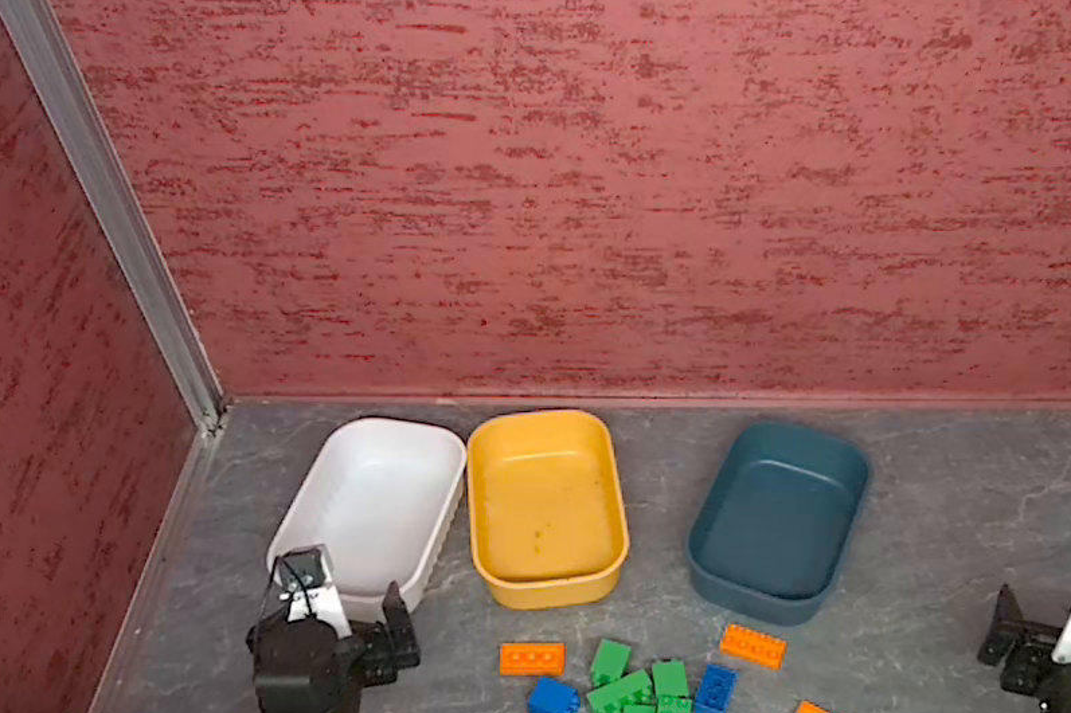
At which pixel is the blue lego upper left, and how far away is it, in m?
(551, 700), 0.959 m
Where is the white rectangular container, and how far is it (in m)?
(378, 496), 1.149 m
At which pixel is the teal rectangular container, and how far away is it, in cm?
(769, 529), 113.5 cm
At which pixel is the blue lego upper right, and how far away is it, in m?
(719, 684), 0.972 m
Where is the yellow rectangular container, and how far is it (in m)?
(546, 529), 1.106 m
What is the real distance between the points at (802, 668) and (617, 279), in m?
0.483
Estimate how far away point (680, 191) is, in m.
1.026
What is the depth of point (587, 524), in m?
1.113
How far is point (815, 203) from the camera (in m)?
1.040
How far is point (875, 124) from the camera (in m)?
0.971
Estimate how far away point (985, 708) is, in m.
0.978
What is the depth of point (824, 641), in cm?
102.4
